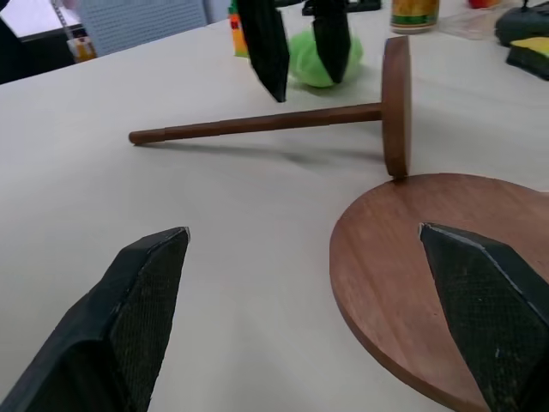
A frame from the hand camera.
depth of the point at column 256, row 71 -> About 23.0 centimetres.
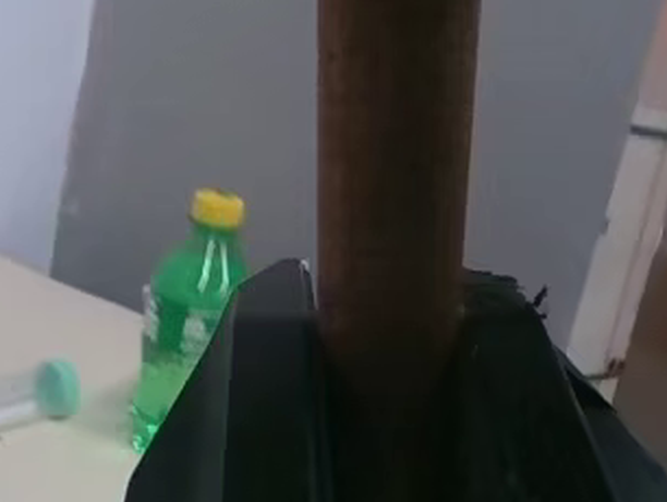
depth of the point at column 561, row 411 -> About 7.1 centimetres.
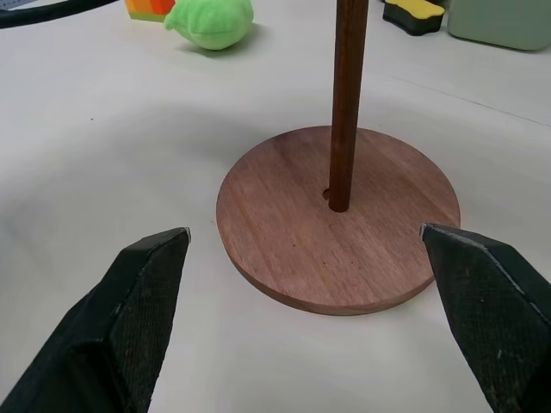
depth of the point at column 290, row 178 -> About 21.4 centimetres.
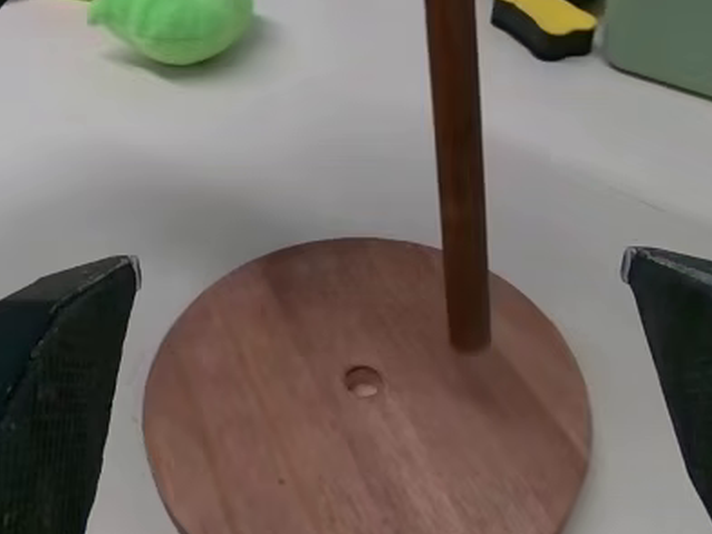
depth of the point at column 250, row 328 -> About 24.8 centimetres.
